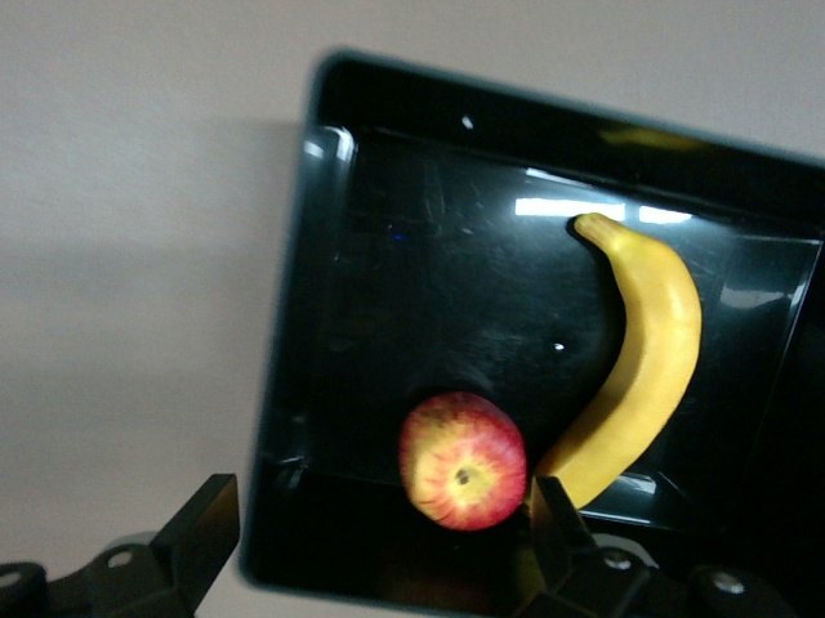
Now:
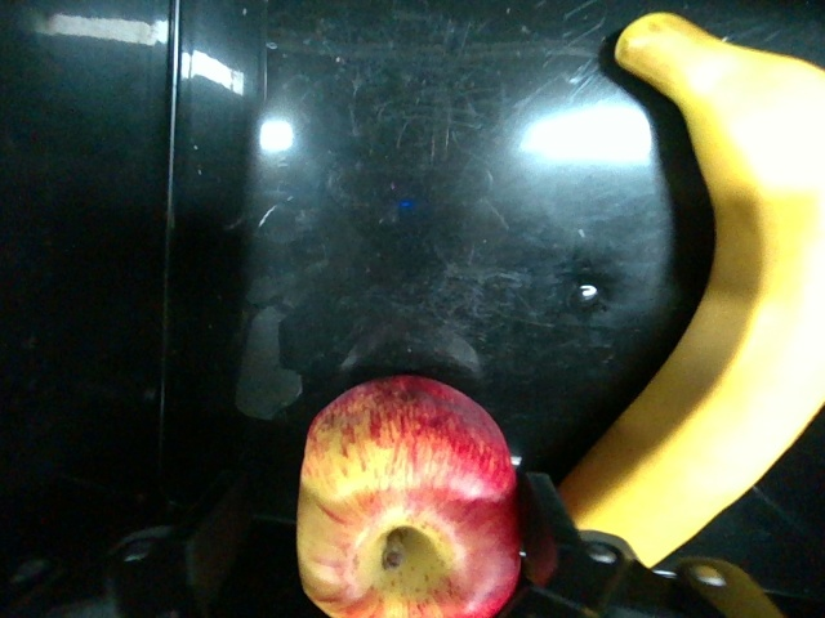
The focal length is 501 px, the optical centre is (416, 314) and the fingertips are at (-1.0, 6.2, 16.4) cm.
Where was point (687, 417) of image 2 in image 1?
[609, 416]
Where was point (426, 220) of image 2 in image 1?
[470, 305]
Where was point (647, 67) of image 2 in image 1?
[590, 236]
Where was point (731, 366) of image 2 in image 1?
[631, 389]
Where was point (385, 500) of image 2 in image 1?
[462, 449]
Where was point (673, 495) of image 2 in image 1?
[600, 457]
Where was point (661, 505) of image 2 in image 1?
[594, 463]
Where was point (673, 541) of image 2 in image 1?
[599, 486]
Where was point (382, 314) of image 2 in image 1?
[444, 356]
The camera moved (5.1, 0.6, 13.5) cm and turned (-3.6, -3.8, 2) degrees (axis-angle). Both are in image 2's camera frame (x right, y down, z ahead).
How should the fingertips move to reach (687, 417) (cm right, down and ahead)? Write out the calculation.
Same point in image 1: (609, 416)
Lens distortion: small
With the camera's turn undone = (609, 416) rotated by (3.6, 3.8, -2) degrees = (649, 379)
Parallax in x = 649 − 687 = -38 px
Pixels from centre = 649 − 416 = 233 px
Depth = (focal length × move right − pixels from centre × move ahead) ÷ parallax = (501 × 5.1 − 233 × 13.5) ÷ (-38) = (2555.1 − 3145.5) ÷ (-38) = -590.4 ÷ (-38) = 15.5 cm
Right of the camera = (x − centre x) × depth ÷ focal length = (687 − 416) × 15.5 ÷ 501 = 8.4 cm
Down from the camera = (y − centre y) × depth ÷ focal length = (417 − 314) × 15.5 ÷ 501 = 3.2 cm
Offset = (right, down, depth) − fingertips = (8.4, 3.2, 15.5) − (-1.0, 6.2, 16.4) = (9.4, -3.0, -0.9) cm
Between the fingers? no
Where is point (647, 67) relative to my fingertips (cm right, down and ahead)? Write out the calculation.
Same point in image 1: (590, 236)
Lens distortion: small
With the camera's turn undone = (590, 236) rotated by (3.6, 3.8, -2) degrees = (627, 194)
Parallax in y = 194 − 67 = 127 px
Pixels from centre = 194 − 314 = -120 px
Depth = (focal length × move down − pixels from centre × move ahead) ÷ parallax = (501 × 0.6 − (-120) × 13.5) ÷ 127 = (300.6 − (-1620)) ÷ 127 = 1920.6 ÷ 127 = 15.1 cm
Right of the camera = (x − centre x) × depth ÷ focal length = (647 − 416) × 15.1 ÷ 501 = 7.0 cm
Down from the camera = (y − centre y) × depth ÷ focal length = (67 − 314) × 15.1 ÷ 501 = -7.4 cm
Offset = (right, down, depth) − fingertips = (7.0, -7.4, 15.1) − (-1.0, 6.2, 16.4) = (8.0, -13.6, -1.3) cm
Between the fingers? no
